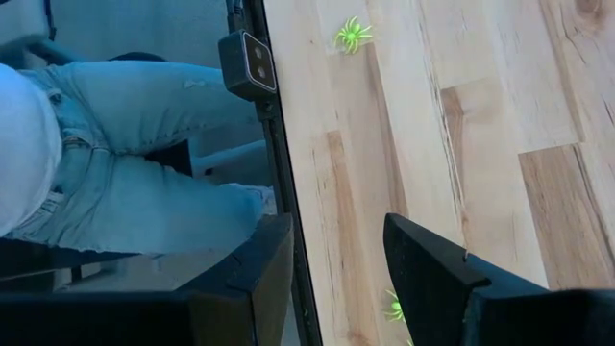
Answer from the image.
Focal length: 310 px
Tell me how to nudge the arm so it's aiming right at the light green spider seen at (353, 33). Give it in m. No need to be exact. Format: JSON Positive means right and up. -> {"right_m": 0.02, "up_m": 0.07}
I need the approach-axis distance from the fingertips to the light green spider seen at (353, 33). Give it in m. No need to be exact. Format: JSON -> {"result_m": 0.21}
